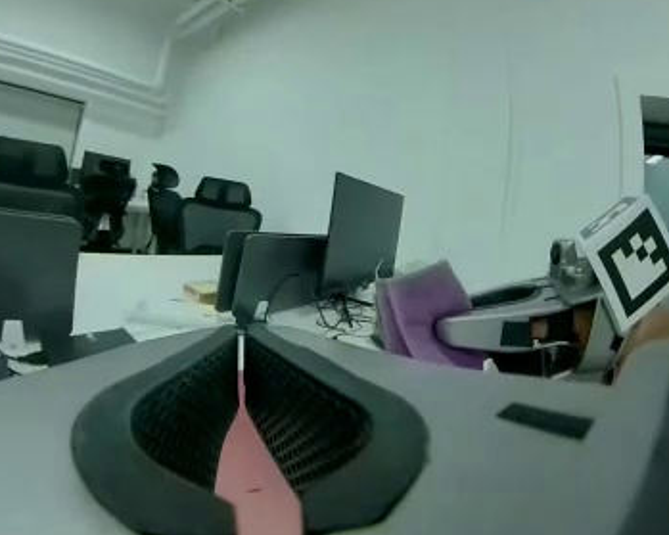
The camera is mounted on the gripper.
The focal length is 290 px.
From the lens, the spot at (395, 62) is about 146 cm away.
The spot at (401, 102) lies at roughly 148 cm from the camera.
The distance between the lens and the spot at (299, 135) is 184 cm.
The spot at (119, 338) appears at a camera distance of 49 cm.
